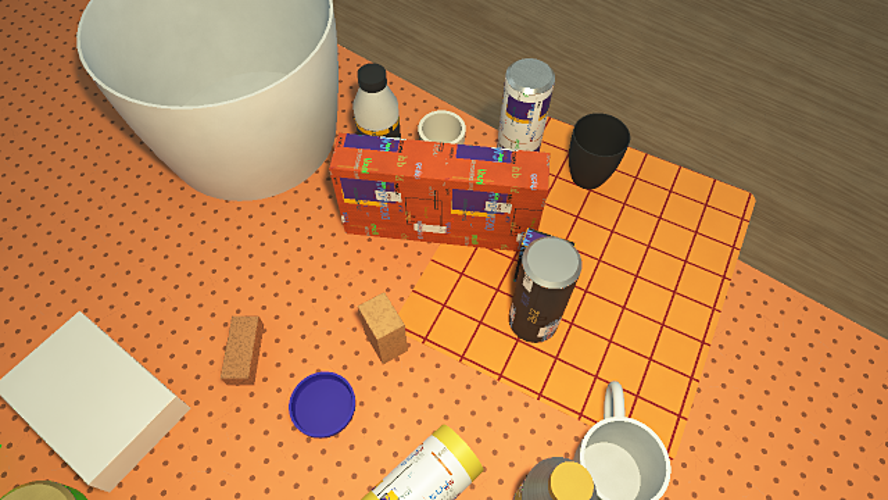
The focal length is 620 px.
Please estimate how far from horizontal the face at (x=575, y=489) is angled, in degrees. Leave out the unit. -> 0
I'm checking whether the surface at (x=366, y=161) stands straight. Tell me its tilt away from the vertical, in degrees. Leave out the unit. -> 90
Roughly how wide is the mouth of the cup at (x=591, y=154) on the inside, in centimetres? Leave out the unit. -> 6.1
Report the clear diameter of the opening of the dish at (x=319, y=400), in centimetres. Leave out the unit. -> 5.9
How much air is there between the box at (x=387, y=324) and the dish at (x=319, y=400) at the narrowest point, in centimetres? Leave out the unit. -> 3.9
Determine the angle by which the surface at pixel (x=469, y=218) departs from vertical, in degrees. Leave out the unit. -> 0
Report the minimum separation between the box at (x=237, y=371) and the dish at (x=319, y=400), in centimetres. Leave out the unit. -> 4.4
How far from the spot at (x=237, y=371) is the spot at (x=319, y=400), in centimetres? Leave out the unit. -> 8.5
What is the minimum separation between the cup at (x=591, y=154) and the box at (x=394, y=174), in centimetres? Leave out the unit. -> 6.3
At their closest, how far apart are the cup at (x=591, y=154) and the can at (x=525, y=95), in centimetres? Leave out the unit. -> 3.3
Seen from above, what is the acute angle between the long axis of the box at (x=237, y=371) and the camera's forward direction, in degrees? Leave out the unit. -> 1
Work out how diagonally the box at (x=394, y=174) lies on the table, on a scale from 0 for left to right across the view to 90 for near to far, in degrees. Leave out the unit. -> 7
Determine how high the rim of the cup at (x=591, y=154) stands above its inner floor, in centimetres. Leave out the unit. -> 6.9
